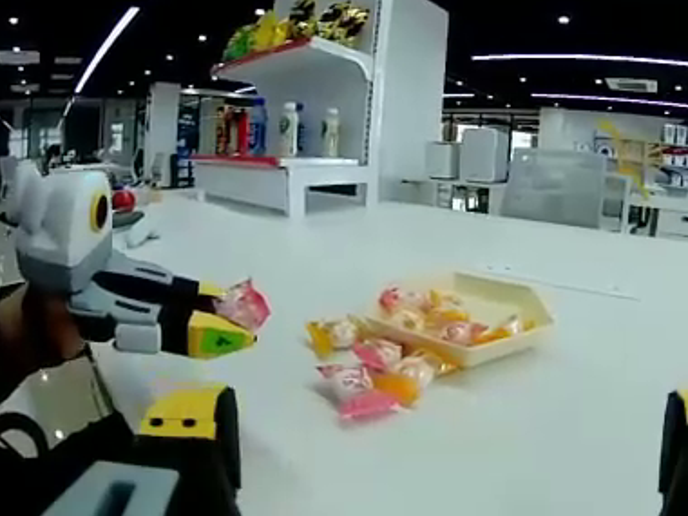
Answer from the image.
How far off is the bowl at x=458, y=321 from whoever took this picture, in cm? 38.3
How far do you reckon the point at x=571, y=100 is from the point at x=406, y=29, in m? 3.167
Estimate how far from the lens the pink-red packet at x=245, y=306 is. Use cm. 26.3
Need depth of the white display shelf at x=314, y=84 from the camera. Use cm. 134.9
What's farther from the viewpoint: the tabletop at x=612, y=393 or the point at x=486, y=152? point at x=486, y=152
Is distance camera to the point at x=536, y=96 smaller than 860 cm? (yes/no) yes
